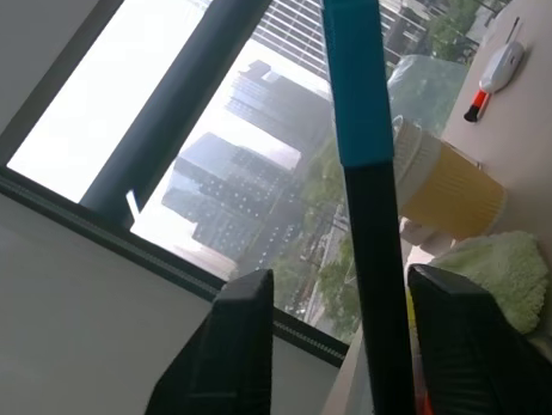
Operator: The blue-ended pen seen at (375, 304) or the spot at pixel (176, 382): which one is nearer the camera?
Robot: The spot at pixel (176, 382)
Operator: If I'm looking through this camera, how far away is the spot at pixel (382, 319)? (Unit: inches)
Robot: Approx. 3.5 in
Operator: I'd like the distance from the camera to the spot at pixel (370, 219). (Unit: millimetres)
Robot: Approx. 86 mm
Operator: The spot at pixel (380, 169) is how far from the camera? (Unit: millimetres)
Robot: Approx. 84 mm
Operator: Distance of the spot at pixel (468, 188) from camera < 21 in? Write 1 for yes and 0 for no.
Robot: 1
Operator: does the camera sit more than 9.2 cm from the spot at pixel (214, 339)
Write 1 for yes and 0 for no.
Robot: 0
